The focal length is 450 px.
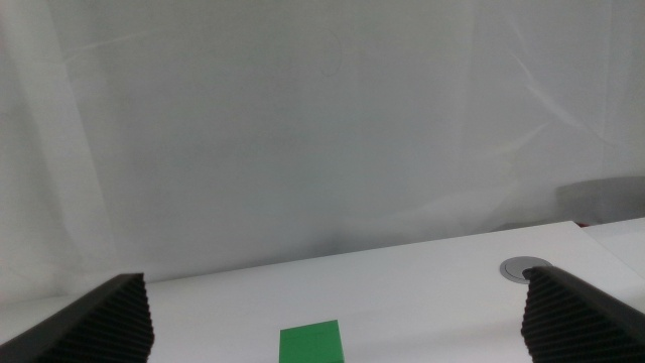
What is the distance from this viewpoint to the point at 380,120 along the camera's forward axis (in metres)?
0.577

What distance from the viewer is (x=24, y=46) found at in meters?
0.510

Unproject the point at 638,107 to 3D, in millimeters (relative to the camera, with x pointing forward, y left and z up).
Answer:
(620, -438, 104)

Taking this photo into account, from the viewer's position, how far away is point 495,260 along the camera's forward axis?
542mm

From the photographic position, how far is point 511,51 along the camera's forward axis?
0.571 meters

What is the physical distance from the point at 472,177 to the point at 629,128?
9.00 inches

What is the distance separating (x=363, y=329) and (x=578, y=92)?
1.395 feet

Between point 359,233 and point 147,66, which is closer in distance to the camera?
point 147,66

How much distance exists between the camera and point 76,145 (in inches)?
21.82

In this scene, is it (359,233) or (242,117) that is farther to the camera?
(359,233)

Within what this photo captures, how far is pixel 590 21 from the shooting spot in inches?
22.49

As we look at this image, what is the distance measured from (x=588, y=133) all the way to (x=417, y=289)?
1.112 feet

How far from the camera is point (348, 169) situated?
59.5cm

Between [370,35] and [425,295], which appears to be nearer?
[425,295]

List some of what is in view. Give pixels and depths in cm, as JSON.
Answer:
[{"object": "green cube", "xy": [311, 342], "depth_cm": 37.8}]

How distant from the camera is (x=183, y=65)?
53.0cm

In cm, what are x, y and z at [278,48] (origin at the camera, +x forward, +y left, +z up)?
(53.3, 4.4, 15.8)

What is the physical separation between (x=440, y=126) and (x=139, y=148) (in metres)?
0.381
